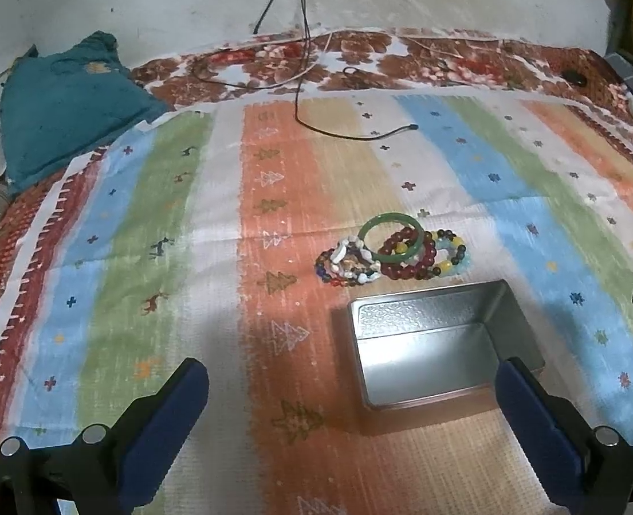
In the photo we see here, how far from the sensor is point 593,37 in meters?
0.834

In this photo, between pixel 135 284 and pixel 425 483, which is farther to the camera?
pixel 135 284

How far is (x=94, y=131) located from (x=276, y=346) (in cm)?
64.8

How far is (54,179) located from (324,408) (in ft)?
2.175

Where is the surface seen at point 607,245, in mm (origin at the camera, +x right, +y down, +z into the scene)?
(412, -19, 376)

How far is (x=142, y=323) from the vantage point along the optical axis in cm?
33.5

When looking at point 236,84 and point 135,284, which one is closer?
point 135,284

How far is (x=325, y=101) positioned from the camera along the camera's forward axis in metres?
0.675

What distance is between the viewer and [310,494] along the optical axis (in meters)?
0.218

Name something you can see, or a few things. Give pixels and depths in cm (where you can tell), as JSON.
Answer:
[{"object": "teal cushion", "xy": [60, 116]}, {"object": "green bangle", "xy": [392, 237]}, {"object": "black cable", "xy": [357, 138]}, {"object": "floral bedsheet", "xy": [404, 58], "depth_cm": 82.1}, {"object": "striped cloth", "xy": [146, 242], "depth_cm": 41.7}, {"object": "multicoloured beaded bracelet", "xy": [452, 253]}]

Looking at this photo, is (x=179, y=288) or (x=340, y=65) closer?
(x=179, y=288)

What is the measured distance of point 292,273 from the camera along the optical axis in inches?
14.62

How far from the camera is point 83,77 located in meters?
0.669

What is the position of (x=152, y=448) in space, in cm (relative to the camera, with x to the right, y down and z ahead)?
(-4.3, 4.8, 7.4)

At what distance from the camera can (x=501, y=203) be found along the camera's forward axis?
43.2 centimetres

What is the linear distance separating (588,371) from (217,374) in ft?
1.164

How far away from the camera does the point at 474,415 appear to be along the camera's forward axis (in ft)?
0.829

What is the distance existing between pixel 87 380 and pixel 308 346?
232 mm
